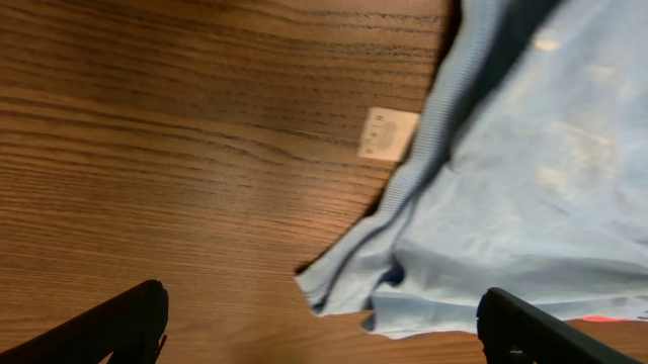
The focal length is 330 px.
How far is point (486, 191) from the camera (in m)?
0.18
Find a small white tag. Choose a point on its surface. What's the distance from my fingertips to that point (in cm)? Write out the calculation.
Where the fingertips would meet: pixel (322, 299), depth ≈ 9.5 cm
Small white tag: pixel (390, 124), depth ≈ 15.5 cm
Ahead = object depth - fingertip depth = 15.5 - 9.5 = 6.0 cm
Right of the fingertips ≈ 3.1 cm
Down from the fingertips ≈ -6.1 cm
Total distance = √(ahead² + right² + down²) = √(6.0² + 3.1² + (-6.1)²) = 9.1 cm
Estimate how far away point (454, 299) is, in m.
0.24
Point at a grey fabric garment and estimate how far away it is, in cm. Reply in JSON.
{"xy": [516, 216], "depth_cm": 19.7}
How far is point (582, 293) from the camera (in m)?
0.25
